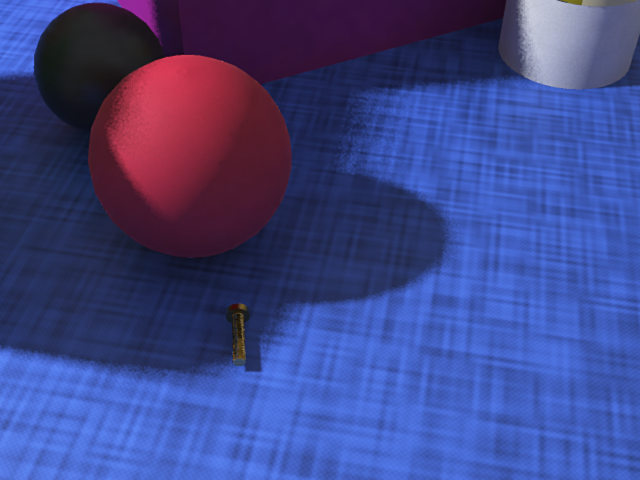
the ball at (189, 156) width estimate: 0.064 m
